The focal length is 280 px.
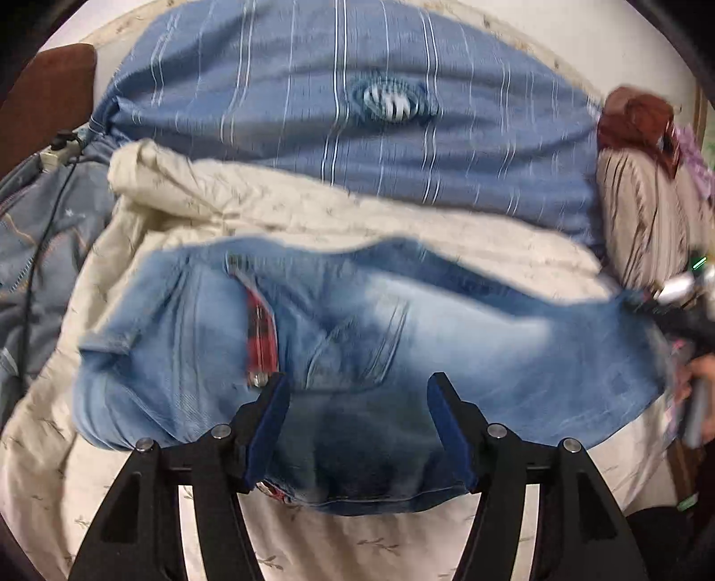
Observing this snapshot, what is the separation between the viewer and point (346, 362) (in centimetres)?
16.7

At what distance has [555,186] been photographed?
411 millimetres

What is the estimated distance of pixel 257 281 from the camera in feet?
0.603

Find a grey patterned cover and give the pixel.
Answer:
(36,250)

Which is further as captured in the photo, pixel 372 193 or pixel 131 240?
pixel 372 193

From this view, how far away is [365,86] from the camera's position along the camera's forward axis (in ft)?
1.080

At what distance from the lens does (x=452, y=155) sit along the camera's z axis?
383 millimetres

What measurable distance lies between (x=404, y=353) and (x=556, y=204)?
48.6 centimetres

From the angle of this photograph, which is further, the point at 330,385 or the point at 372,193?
the point at 372,193

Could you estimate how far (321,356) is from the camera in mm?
161

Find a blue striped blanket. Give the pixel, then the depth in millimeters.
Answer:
[358, 134], 352 millimeters

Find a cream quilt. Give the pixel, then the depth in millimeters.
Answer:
(277, 215), 334 millimeters

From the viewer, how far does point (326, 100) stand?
1.035 feet

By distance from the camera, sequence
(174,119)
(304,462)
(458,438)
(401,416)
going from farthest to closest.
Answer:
(174,119)
(401,416)
(304,462)
(458,438)

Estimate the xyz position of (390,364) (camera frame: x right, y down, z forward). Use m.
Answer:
(0.023, 0.037, 0.176)

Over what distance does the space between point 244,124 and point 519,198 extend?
456 mm

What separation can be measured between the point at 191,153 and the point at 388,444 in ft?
1.440

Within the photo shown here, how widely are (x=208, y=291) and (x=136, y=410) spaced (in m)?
0.093

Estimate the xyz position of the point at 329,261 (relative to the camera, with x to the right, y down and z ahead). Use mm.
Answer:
(-23, -38, 229)

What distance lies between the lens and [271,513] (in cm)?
11.9
